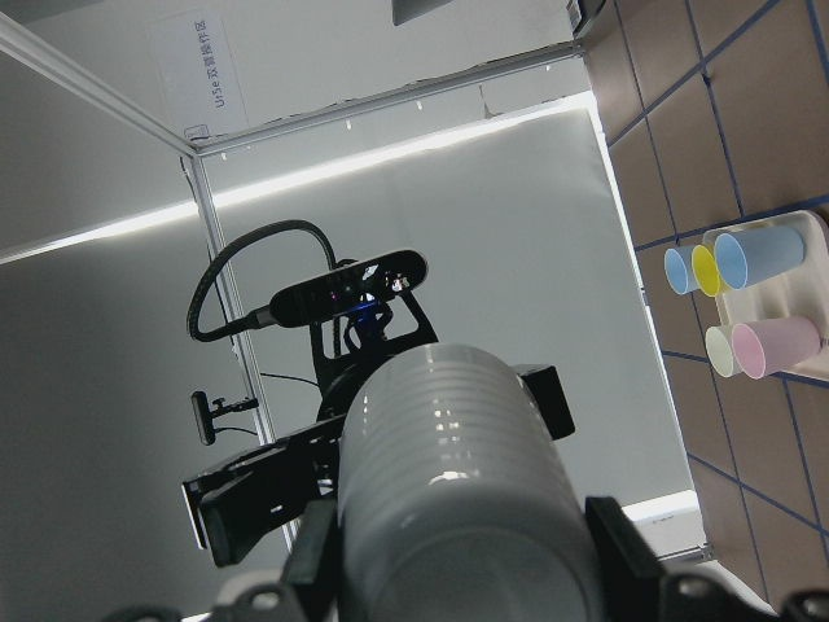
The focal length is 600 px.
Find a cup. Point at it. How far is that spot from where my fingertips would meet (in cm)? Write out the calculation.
Where the fingertips would meet: at (461, 527), depth ≈ 16.0 cm
Cup: at (770, 346), depth ≈ 76.9 cm
Forward = object depth - fingertip depth = 76.9 - 16.0 = 60.9 cm
Right of the fingertips ≈ 44.0 cm
Down from the fingertips ≈ -1.2 cm
Straight-line distance = √(forward² + right² + down²) = √(60.9² + 44.0² + (-1.2)²) = 75.1 cm
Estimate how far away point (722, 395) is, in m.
1.106
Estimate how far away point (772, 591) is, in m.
1.106
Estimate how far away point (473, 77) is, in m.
1.382
